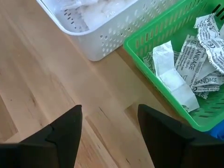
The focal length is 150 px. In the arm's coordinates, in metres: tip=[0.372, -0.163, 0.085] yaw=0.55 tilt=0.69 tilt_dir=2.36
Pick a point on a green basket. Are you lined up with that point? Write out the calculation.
Green basket: pixel (204, 115)
Where the gripper would land if lowered vertically: (120, 119)
Offset right in the image ~ 0.082 m
Offset up in the image ~ -0.001 m
Image right, in the arm's axes = (cos(yaw), sin(yaw)) = (cos(0.55), sin(0.55)) = (0.853, 0.523)
Image up, in the arm's axes = (-sin(yaw), cos(yaw)) = (-0.523, 0.853)
Move = offset right * image right + offset up * image up = 0.082 * (0.853, 0.523) + (-0.001) * (-0.523, 0.853) = (0.070, 0.042) m
Goal = tip + move = (0.372, -0.163) + (0.070, 0.042) = (0.442, -0.121) m
Length of the move = sqrt(0.070**2 + 0.042**2) = 0.082 m
Lined up (within 0.02 m)? 0.082 >= 0.02, so no
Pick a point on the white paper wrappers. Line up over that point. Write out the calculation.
White paper wrappers: pixel (207, 56)
Where the gripper would land if lowered vertically: (120, 119)
Offset right in the image ~ 0.099 m
Offset up in the image ~ 0.065 m
Image right, in the arm's axes = (cos(yaw), sin(yaw)) = (cos(0.55), sin(0.55)) = (0.853, 0.523)
Image up, in the arm's axes = (-sin(yaw), cos(yaw)) = (-0.523, 0.853)
Move = offset right * image right + offset up * image up = 0.099 * (0.853, 0.523) + 0.065 * (-0.523, 0.853) = (0.050, 0.107) m
Goal = tip + move = (0.372, -0.163) + (0.050, 0.107) = (0.422, -0.056) m
Length of the move = sqrt(0.050**2 + 0.107**2) = 0.118 m
Already lined up (within 0.02 m)? 0.118 >= 0.02, so no
